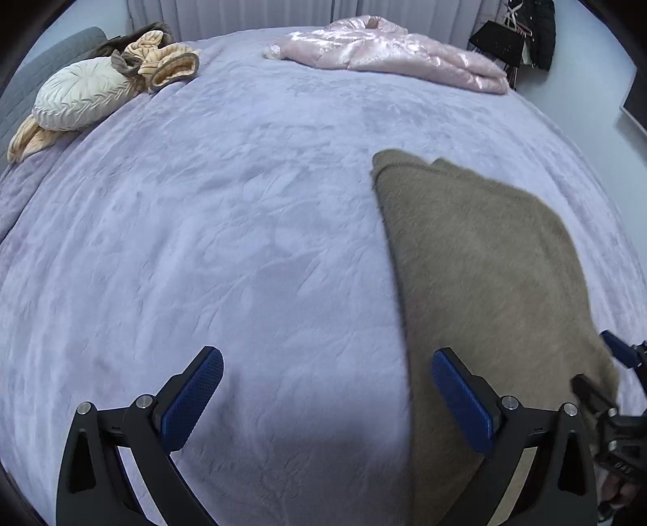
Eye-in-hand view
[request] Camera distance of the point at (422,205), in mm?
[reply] roughly 161 mm
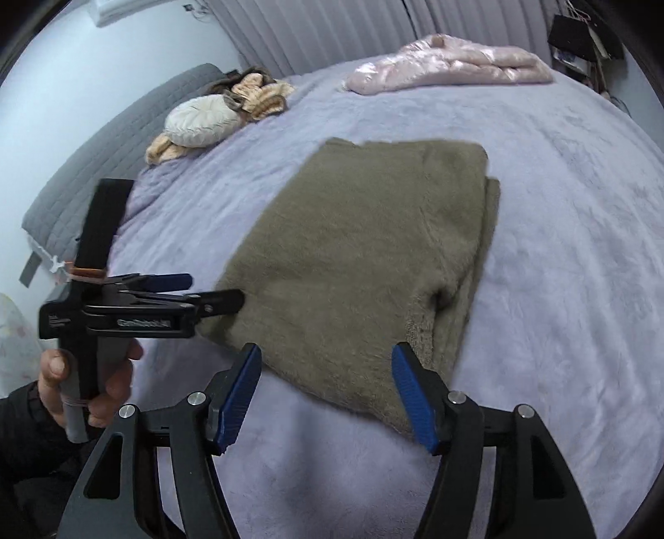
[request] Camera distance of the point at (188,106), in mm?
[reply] roughly 748 mm
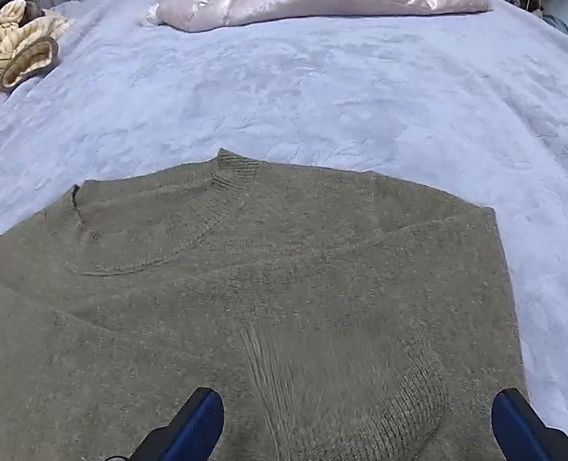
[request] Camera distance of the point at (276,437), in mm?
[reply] roughly 133 mm
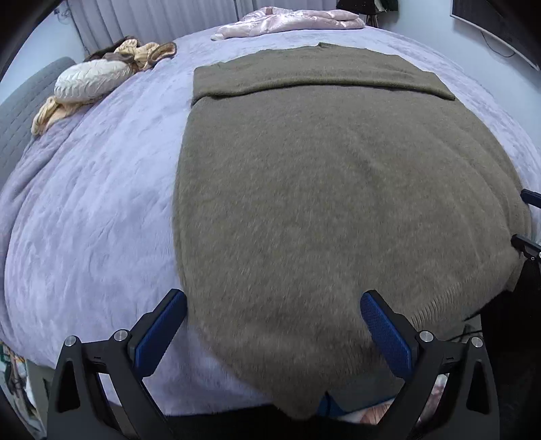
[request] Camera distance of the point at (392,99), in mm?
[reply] roughly 178 mm
